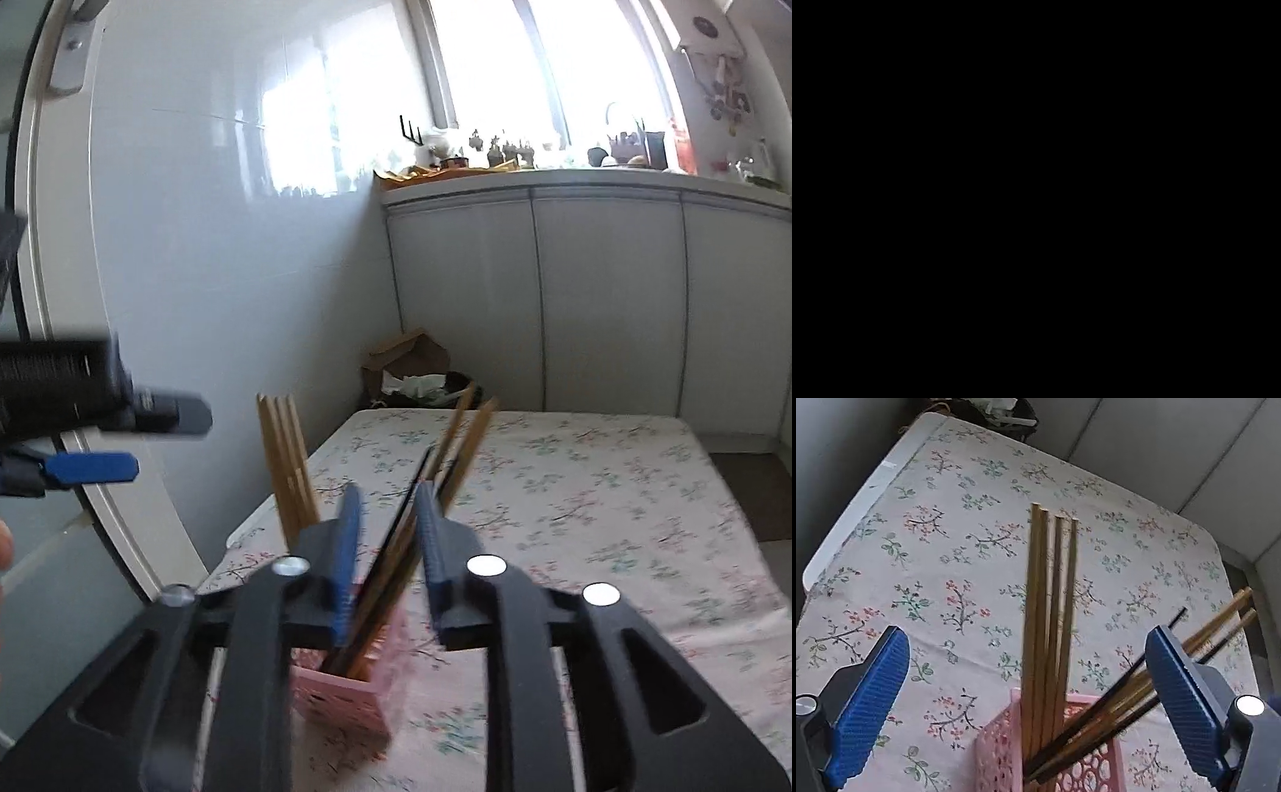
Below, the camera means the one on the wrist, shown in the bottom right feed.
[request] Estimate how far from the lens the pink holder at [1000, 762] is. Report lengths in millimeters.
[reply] 223 millimeters
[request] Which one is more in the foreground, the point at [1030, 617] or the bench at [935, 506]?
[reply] the point at [1030, 617]
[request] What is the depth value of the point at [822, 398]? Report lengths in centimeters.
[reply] 34.5 centimeters
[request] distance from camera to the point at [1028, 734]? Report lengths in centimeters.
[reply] 23.0 centimeters
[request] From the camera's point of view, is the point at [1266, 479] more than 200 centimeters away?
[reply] nope
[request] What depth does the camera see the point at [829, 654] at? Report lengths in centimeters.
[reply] 27.2 centimeters
